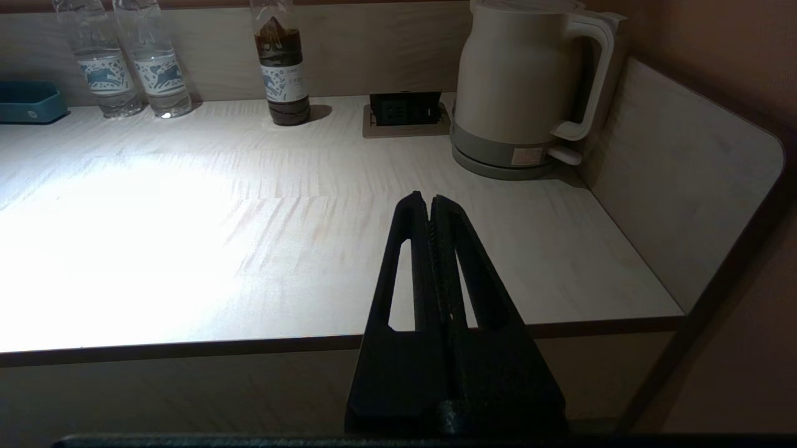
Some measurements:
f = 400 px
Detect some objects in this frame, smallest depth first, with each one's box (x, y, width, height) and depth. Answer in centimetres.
1. beige electric kettle: [451, 0, 174, 179], 42.3 cm
2. bottle with brown liquid: [250, 0, 60, 126], 56.0 cm
3. clear plastic water bottle: [52, 0, 90, 118], 59.1 cm
4. clear plastic water bottle: [113, 0, 79, 118], 59.5 cm
5. black pop-up power socket: [370, 91, 71, 35], 63.6 cm
6. blue tray: [0, 81, 67, 43], 66.3 cm

